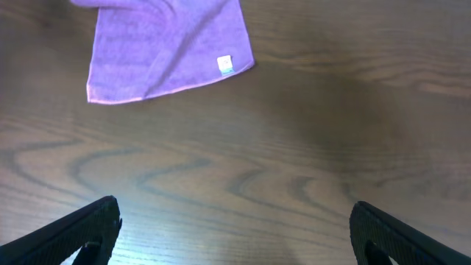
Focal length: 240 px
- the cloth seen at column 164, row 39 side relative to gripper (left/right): Left
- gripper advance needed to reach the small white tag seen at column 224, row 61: 13 inches
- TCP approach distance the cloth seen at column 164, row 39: 14 inches
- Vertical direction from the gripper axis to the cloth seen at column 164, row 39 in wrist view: Up
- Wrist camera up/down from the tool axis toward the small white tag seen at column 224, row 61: Up
